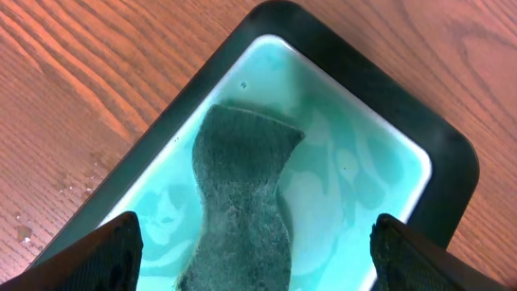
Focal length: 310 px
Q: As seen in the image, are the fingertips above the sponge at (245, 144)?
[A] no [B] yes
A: [A] no
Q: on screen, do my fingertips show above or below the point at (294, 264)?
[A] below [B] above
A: [B] above
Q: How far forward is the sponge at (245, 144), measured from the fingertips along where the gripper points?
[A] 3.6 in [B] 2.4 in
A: [A] 3.6 in
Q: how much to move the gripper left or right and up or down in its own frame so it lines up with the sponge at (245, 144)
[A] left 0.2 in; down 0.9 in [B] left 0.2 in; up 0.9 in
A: [A] left 0.2 in; down 0.9 in
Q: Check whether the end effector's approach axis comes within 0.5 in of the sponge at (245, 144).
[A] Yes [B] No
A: [B] No
